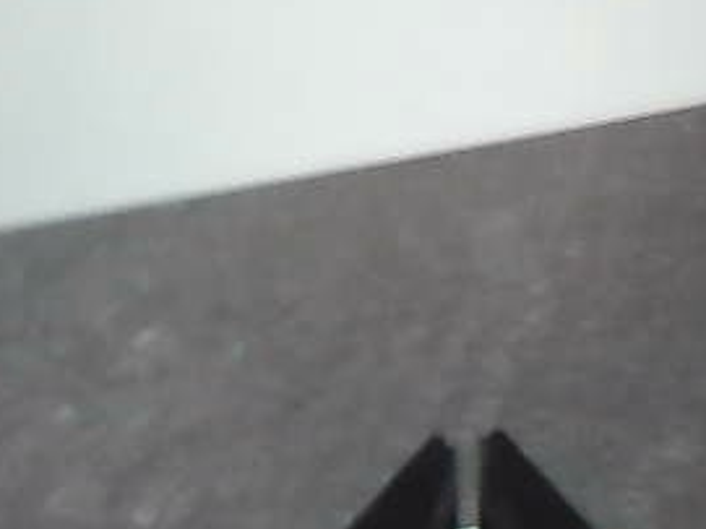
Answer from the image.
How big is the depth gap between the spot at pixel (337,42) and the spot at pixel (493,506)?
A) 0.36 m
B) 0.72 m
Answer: B)
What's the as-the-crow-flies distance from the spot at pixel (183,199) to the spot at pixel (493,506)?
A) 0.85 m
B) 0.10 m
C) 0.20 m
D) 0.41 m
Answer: A)
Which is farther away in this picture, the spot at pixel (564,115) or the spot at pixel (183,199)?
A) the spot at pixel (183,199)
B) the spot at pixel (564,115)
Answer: A)
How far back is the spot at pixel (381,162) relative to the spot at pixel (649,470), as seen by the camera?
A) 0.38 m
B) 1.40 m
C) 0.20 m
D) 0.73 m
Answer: A)
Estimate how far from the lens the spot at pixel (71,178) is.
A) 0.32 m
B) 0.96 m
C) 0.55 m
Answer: B)
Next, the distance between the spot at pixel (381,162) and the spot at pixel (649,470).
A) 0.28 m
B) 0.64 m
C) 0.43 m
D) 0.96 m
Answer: C)
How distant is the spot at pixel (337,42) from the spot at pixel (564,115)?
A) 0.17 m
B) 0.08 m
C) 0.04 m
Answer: A)
